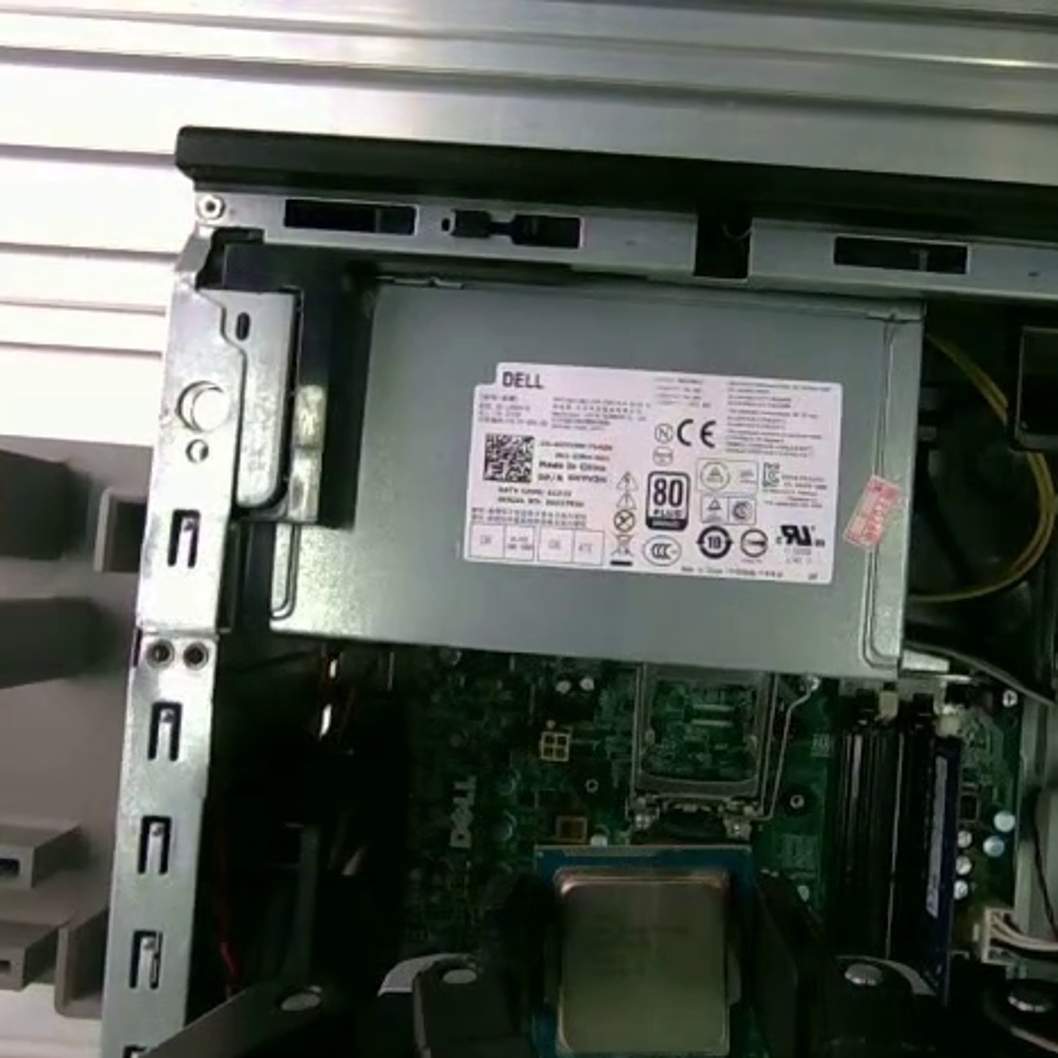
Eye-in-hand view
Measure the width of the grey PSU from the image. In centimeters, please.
10.6 cm.

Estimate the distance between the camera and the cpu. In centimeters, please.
15.0 cm.

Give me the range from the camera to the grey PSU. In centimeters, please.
18.9 cm.

